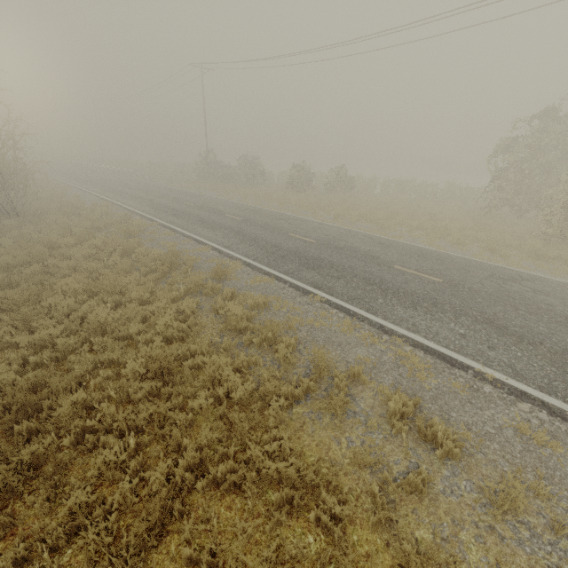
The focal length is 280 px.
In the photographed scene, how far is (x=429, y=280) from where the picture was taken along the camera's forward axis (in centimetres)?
989

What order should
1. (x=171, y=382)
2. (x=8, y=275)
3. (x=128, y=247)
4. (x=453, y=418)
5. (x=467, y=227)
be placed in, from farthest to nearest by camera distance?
(x=467, y=227) > (x=128, y=247) > (x=8, y=275) > (x=171, y=382) > (x=453, y=418)

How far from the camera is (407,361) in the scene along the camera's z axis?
665cm

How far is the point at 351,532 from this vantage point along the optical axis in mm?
3883

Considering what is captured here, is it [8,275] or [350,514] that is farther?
[8,275]

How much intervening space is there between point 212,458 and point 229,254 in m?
8.91

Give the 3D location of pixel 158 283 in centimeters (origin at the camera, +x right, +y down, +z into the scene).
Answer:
(-454, -2, 1027)

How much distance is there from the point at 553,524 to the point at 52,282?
1353 centimetres

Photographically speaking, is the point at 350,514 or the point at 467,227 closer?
the point at 350,514

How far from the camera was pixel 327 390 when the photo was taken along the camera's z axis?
19.3ft

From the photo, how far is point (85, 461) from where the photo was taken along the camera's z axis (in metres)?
4.72

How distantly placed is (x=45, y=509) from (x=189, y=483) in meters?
1.97

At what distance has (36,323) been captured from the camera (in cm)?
787

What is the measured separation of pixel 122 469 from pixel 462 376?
6727 mm

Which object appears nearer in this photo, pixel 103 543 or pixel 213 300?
pixel 103 543

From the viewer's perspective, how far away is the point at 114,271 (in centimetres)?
1070

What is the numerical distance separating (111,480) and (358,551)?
376 cm

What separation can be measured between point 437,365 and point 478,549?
3.45 metres

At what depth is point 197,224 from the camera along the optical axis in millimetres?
16453

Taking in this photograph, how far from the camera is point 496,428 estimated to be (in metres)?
5.11

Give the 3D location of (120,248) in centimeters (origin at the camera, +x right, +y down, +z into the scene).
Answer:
(-718, -158, 1245)

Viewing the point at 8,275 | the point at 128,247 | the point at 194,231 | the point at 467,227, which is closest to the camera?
the point at 8,275
